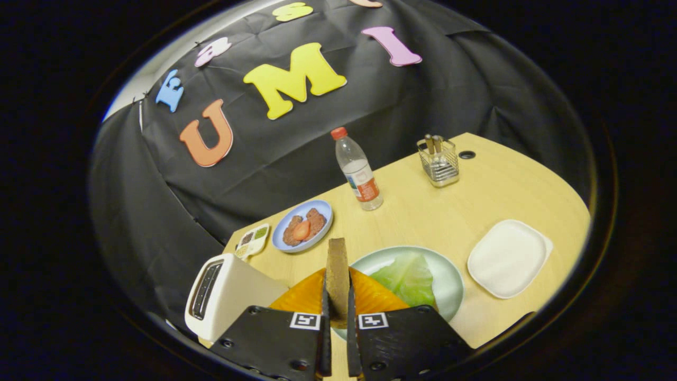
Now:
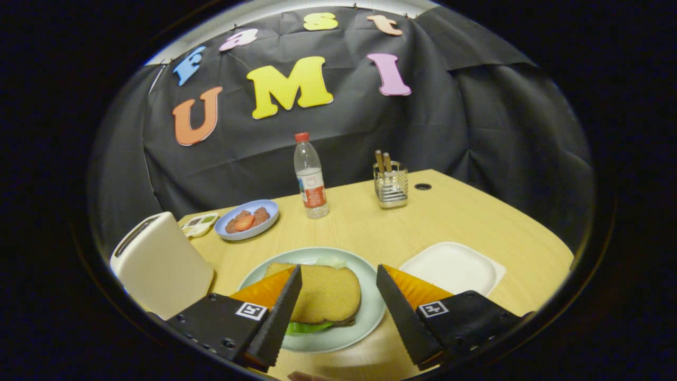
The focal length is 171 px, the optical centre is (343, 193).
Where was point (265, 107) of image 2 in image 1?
[278, 106]
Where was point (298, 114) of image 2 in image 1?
[316, 104]
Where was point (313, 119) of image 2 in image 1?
[333, 105]
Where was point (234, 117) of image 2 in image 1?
[248, 124]
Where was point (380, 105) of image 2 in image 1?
[396, 76]
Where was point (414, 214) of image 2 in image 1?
[468, 189]
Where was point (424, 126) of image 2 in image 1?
[446, 90]
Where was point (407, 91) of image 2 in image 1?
[418, 58]
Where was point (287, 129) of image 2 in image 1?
[311, 121]
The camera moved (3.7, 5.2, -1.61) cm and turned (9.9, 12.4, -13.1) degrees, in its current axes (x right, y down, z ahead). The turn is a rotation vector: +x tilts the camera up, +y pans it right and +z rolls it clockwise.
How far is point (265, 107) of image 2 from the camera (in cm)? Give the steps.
In image 1: (278, 106)
Lens distortion: too large to triangulate
Depth by eye: about 57.3 cm
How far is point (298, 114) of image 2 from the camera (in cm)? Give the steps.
In image 1: (316, 104)
Lens distortion: too large to triangulate
Depth by eye: about 61.7 cm
